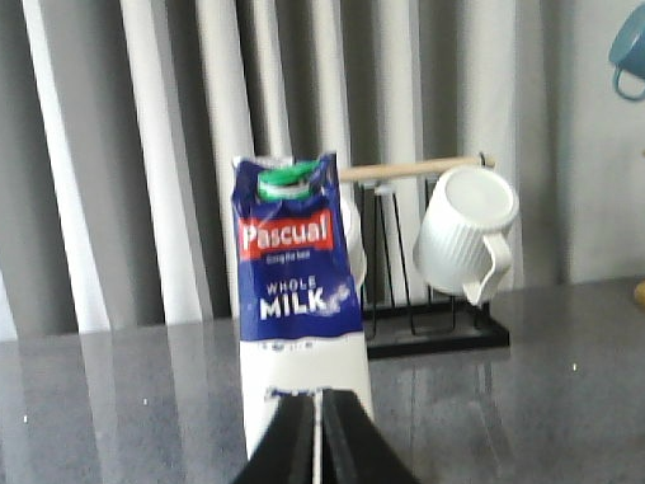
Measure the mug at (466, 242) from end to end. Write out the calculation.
Real size ≈ 11.9 cm
Edges: (448, 292), (492, 172)
Size in the image = √((492 − 448)² + (292 − 172)²) = 128 px
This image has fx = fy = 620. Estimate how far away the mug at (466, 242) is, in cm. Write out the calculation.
Depth = focal length × real size ÷ size in the image = 620 × 11.9 ÷ 128 = 57.6 cm
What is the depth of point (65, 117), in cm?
69.7
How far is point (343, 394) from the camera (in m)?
0.11
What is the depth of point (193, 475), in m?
0.41
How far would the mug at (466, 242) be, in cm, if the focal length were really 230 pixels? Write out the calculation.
Depth = focal length × real size ÷ size in the image = 230 × 11.9 ÷ 128 = 21.4 cm
